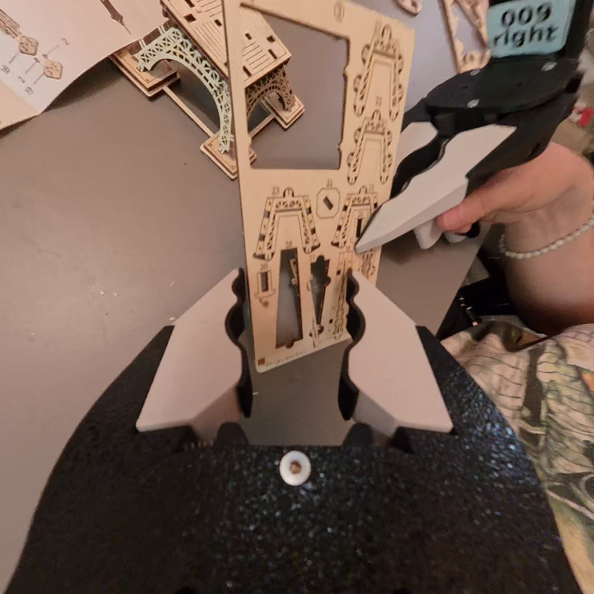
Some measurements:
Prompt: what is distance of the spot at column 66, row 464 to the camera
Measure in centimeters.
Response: Close to 5.4 centimeters.

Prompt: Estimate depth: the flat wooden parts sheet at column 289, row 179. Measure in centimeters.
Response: Estimated at 11.4 centimeters.

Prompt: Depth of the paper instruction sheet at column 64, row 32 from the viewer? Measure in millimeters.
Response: Looks like 116 millimeters.

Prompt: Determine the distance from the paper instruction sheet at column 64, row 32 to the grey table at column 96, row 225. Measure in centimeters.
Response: Straight line: 8.8 centimeters.

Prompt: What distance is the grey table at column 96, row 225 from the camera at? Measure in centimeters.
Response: Around 12.5 centimeters.

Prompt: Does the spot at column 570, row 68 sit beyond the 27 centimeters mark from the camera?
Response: no

